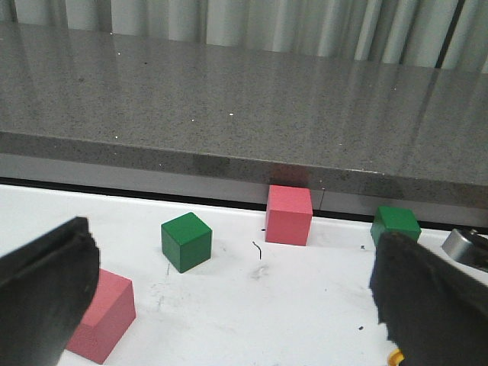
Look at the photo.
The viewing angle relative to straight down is 56°.
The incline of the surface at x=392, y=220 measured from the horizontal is 2°.
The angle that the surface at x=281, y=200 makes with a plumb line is 90°.
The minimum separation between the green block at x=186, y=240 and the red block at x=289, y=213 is 8 cm.
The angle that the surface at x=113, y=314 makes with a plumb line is 1°.
